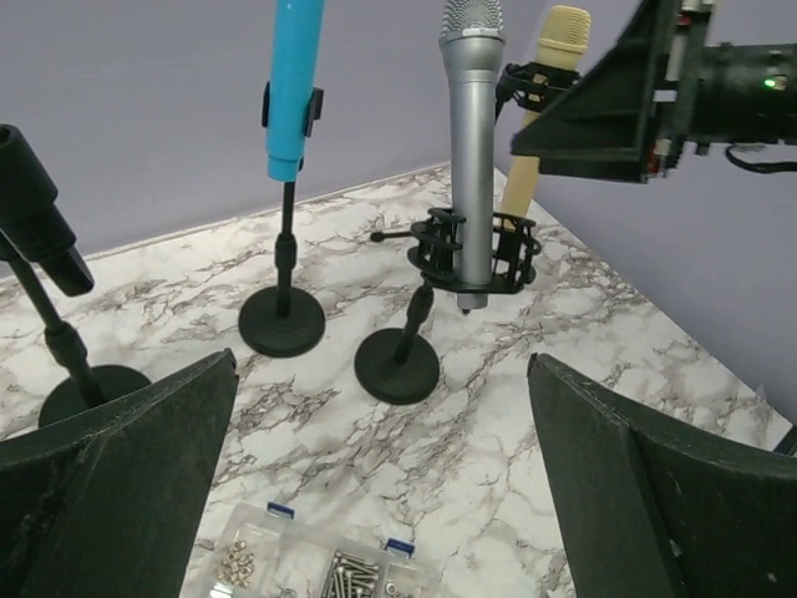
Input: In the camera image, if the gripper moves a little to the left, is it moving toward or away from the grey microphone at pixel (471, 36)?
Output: away from
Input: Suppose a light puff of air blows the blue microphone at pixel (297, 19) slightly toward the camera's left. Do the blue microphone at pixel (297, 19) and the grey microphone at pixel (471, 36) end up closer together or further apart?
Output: further apart
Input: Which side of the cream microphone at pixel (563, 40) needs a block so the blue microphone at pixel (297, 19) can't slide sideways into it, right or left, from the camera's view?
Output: left
